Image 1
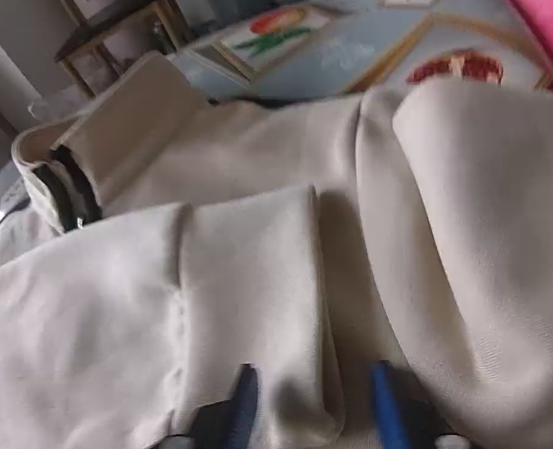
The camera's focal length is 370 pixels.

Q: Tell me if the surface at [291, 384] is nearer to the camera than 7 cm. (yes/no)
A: no
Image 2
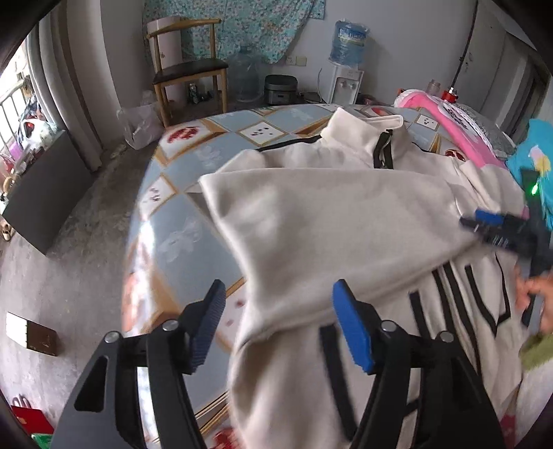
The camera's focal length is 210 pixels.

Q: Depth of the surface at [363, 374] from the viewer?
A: 14.4 cm
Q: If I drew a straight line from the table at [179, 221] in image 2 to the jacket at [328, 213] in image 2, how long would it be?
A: 16.7 cm
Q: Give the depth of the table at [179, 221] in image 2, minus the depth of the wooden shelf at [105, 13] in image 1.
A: -84.8 cm
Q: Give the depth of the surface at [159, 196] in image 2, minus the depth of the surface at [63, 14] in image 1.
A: -102.7 cm
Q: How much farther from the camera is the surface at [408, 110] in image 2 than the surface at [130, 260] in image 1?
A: 29.4 cm
